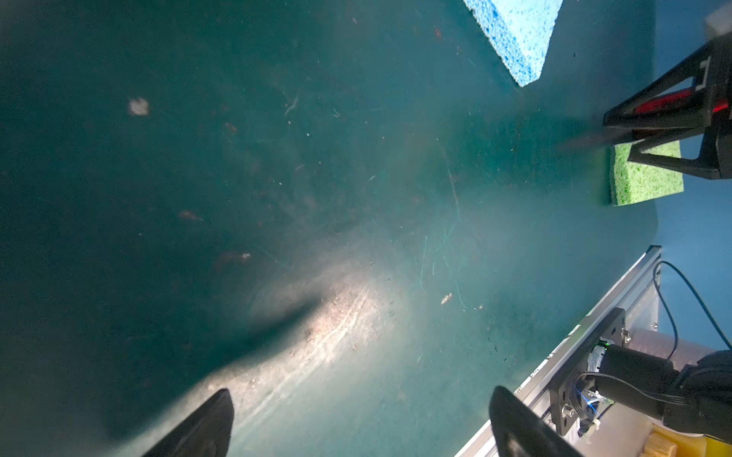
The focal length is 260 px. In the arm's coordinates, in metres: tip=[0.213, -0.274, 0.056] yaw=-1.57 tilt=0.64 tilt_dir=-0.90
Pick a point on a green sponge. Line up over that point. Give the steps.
Green sponge: pixel (639, 183)
Where the gripper would land: (312, 348)
Error right in the picture ≈ 0.414 m
Error up in the picture ≈ 0.109 m
Picture right, in the arm's axes = (cos(yaw), sin(yaw)) = (cos(-1.57), sin(-1.57)) = (0.001, -1.000)
Picture up, in the arm's axes = (-sin(yaw), cos(yaw)) = (1.000, 0.001)
Move = error right · picture right + error up · picture up = 0.414 · (0.001, -1.000) + 0.109 · (1.000, 0.001) = (0.109, -0.414) m
Target = tip + move = (0.213, -0.274) + (0.109, -0.414) = (0.322, -0.688) m
Length of the move = √(0.109² + (-0.414)²) = 0.428 m
Lined up already (within 0.02 m)? 0.428 ≥ 0.02, so no
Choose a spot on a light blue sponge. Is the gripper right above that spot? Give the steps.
Light blue sponge: pixel (517, 23)
Where the gripper would land: (312, 348)
Error right in the picture ≈ 0.142 m
Error up in the picture ≈ 0.188 m
Picture right, in the arm's axes = (cos(yaw), sin(yaw)) = (cos(-1.57), sin(-1.57)) = (0.001, -1.000)
Picture up, in the arm's axes = (-sin(yaw), cos(yaw)) = (1.000, 0.001)
Move = error right · picture right + error up · picture up = 0.142 · (0.001, -1.000) + 0.188 · (1.000, 0.001) = (0.188, -0.142) m
Target = tip + move = (0.213, -0.274) + (0.188, -0.142) = (0.401, -0.416) m
Length of the move = √(0.188² + (-0.142)²) = 0.236 m
Lined up (within 0.02 m)? 0.236 ≥ 0.02, so no
